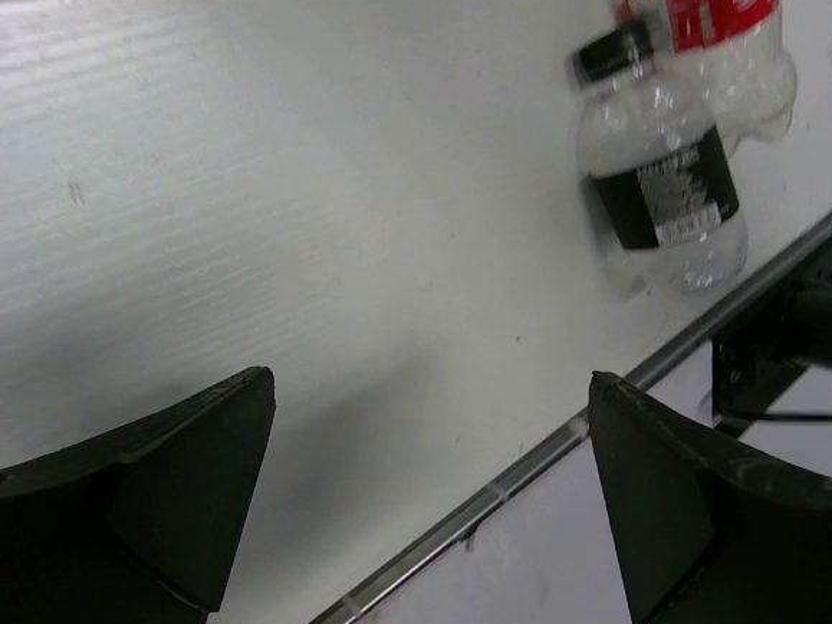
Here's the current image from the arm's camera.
physical length of the bottle located at (653, 157): 13.3 cm.
depth at the bottle located at (653, 157): 25.8 cm.
